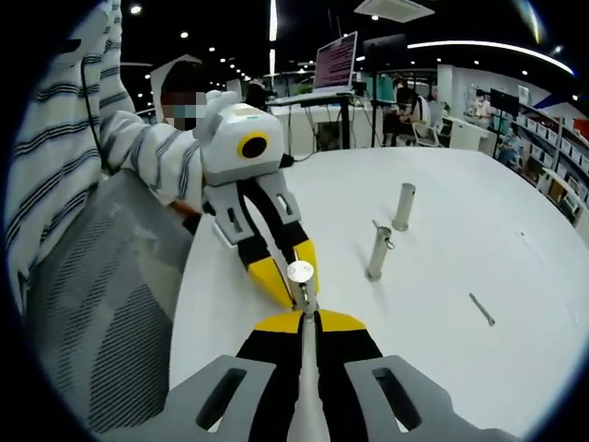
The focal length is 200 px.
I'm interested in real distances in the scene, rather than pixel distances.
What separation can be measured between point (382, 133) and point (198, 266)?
2.208m

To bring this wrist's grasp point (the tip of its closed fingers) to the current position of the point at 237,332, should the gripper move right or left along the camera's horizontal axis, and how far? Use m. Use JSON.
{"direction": "left", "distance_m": 0.067}

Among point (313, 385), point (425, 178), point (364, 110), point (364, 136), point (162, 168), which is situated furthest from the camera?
point (364, 136)

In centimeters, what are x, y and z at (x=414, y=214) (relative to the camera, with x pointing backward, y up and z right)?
(-27.9, 1.9, 17.9)

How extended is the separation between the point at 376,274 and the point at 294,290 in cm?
9.9

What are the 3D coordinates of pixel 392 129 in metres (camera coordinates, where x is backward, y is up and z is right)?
(-1.963, 1.150, 1.062)

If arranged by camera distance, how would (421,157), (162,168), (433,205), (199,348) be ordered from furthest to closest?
(421,157)
(433,205)
(162,168)
(199,348)

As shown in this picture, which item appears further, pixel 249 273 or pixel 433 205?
pixel 433 205

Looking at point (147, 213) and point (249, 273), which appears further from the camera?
point (147, 213)

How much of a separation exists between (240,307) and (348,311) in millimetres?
108

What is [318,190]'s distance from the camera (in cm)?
36.0

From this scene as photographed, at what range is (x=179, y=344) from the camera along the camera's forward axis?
0.142 meters

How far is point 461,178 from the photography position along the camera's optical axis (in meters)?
0.384

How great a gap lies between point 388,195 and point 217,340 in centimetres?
33.7

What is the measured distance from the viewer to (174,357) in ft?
0.425

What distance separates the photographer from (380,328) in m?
0.152

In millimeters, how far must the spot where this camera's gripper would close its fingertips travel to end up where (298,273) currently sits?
30

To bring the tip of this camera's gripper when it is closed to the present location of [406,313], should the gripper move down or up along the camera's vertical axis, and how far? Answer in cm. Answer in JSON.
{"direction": "down", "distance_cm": 2.4}

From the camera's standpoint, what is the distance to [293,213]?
186mm

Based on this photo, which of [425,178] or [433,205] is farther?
[425,178]

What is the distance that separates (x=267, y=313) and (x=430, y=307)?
0.545 feet

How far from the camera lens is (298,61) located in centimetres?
379.0

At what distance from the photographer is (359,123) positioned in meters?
1.756

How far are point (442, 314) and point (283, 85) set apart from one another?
5.659 m

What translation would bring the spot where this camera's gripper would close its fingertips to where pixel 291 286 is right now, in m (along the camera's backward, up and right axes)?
(-0.013, 0.017, -0.013)

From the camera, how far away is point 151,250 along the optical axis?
0.207m

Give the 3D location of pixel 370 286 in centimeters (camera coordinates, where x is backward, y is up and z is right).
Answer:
(-18.9, -6.4, 7.0)
